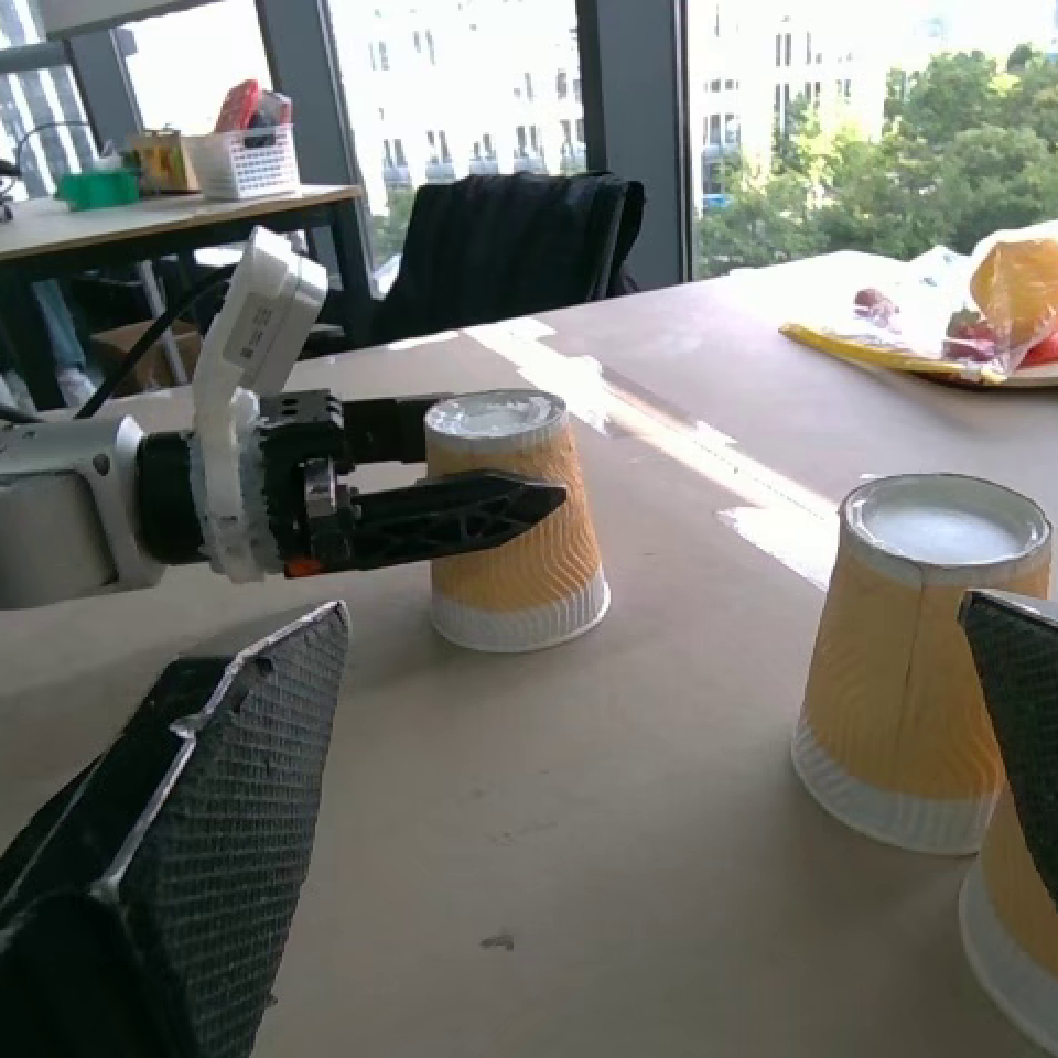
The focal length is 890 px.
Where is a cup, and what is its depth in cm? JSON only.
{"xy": [895, 750], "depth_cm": 23.6}
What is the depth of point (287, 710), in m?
0.086
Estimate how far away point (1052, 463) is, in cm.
44.0
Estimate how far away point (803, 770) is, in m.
0.267
